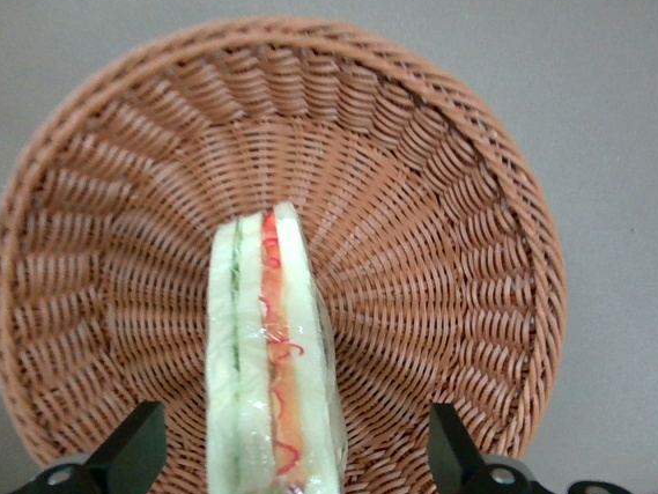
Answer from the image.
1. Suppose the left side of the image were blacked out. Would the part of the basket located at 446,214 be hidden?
no
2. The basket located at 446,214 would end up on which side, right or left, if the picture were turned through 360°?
right
